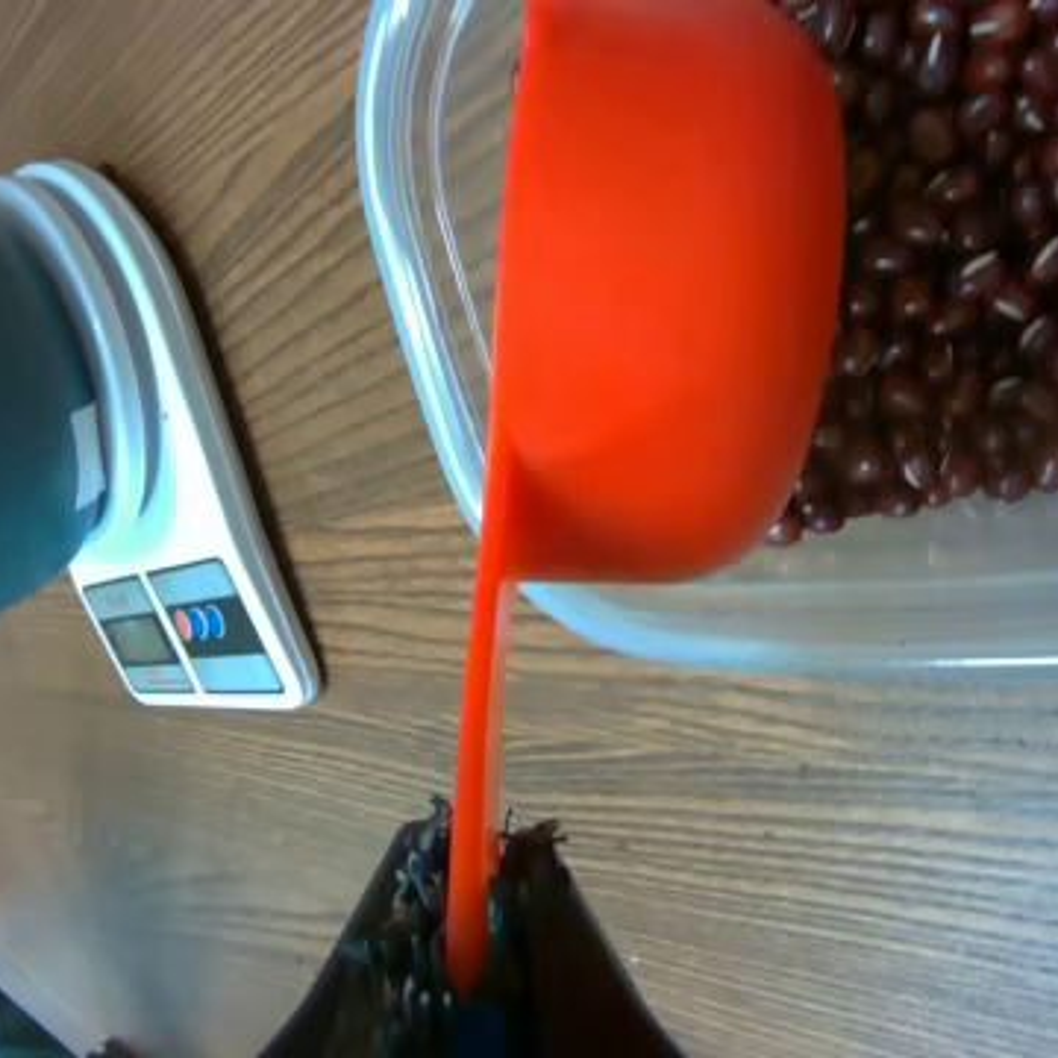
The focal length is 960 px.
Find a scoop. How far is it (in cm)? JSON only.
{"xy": [671, 221], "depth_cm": 9.1}
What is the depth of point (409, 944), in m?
0.068
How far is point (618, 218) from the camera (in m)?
0.091
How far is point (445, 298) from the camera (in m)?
0.156
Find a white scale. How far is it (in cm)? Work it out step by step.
Location: (174, 574)
Edges: (31, 166), (225, 708)
Apparent span = sqrt((225 - 31)**2 + (708 - 166)**2) = 576 px
Real span ~ 21.4 cm
Depth = focal length * real span / apparent span = 960 * 21.4 / 576 = 35.7 cm
